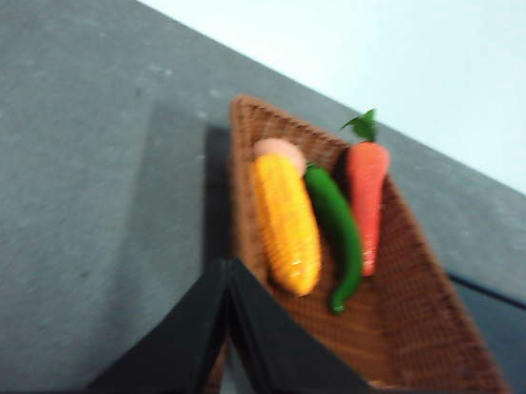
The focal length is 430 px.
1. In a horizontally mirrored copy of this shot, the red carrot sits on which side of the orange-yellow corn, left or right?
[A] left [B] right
[A] left
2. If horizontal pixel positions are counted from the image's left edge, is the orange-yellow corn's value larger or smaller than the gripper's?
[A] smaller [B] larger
[B] larger
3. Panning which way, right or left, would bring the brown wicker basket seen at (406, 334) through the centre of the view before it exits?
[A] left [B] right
[B] right
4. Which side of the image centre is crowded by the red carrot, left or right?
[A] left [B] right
[B] right
